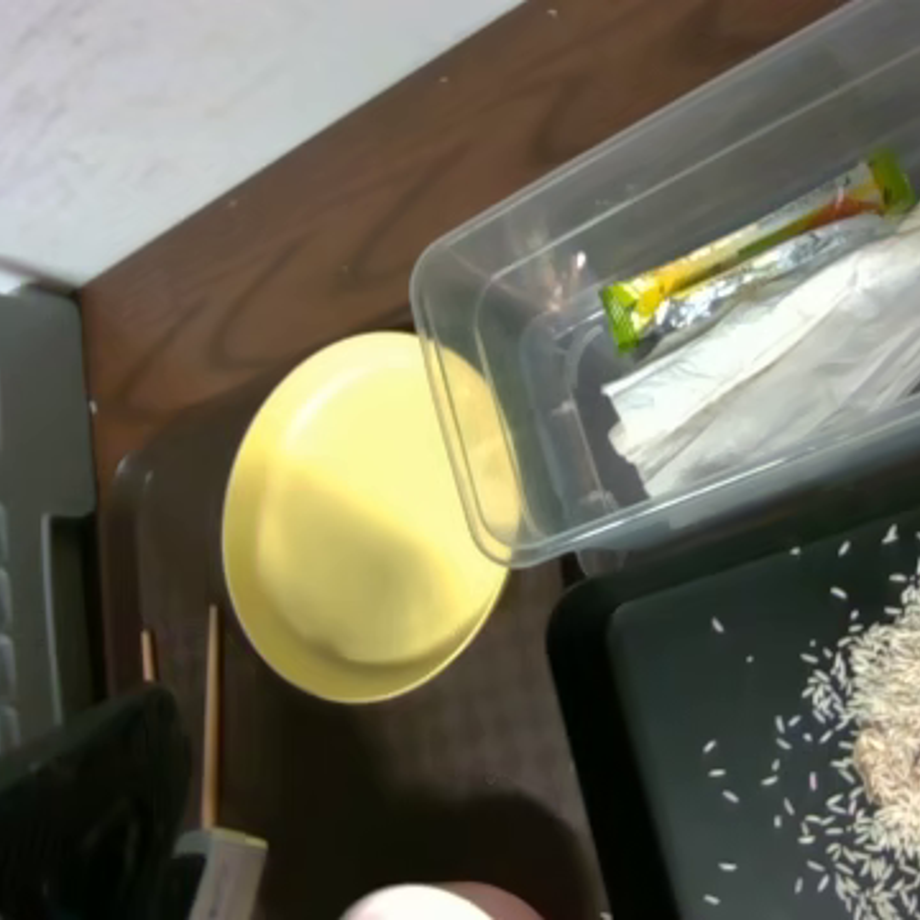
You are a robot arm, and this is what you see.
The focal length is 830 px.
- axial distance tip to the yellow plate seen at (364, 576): 29.3 centimetres
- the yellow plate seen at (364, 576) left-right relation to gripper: left
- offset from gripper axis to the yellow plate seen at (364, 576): left by 11.7 centimetres, then down by 16.4 centimetres
